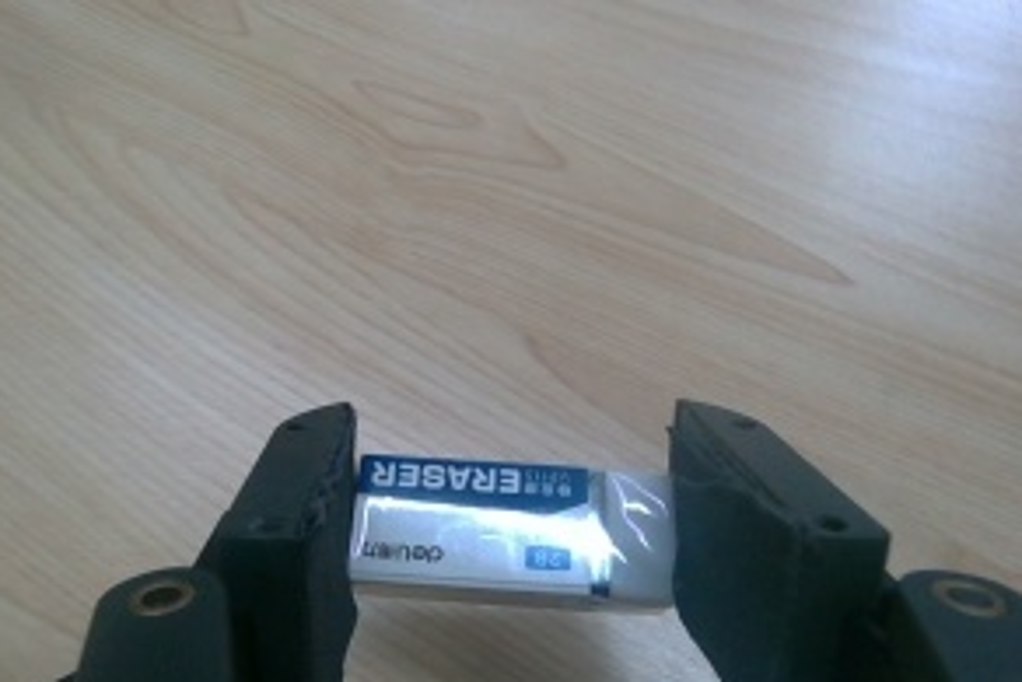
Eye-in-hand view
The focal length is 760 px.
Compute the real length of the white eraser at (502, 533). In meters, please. 0.037 meters
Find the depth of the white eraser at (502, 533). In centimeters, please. 8.7 centimeters
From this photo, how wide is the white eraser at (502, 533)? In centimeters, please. 1.6 centimeters
